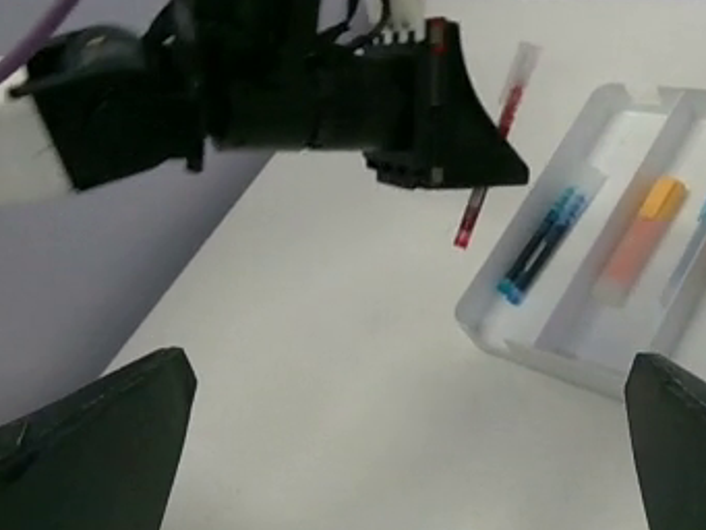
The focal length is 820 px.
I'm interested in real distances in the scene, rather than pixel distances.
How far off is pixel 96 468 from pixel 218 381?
67.7 centimetres

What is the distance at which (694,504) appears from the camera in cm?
10.6

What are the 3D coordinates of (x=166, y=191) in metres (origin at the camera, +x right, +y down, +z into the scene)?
(-0.208, -0.083, 0.945)

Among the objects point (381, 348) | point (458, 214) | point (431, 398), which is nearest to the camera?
point (431, 398)

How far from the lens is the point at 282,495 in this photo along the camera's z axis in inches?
25.93

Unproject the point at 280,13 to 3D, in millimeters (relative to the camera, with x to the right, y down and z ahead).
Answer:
(-34, -120, 393)

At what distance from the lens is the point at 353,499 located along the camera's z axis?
0.619m

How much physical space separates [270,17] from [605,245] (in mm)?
332

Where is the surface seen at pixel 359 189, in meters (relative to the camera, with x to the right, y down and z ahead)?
(0.008, -0.078, 0.843)

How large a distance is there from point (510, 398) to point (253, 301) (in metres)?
0.320

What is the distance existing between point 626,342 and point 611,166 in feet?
0.586

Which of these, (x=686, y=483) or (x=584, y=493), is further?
(x=584, y=493)

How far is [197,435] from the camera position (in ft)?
2.467

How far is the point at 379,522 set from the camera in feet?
1.954

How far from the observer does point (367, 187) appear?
837mm

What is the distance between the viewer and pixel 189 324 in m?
0.858

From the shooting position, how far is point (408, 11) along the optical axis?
43.9cm

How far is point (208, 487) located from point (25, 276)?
311 millimetres

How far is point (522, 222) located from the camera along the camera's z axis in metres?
0.661

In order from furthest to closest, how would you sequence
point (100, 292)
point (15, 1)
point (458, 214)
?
1. point (100, 292)
2. point (15, 1)
3. point (458, 214)

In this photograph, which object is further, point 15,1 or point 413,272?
point 15,1

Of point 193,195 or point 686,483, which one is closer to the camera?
point 686,483

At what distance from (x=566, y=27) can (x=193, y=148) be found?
54.1 cm
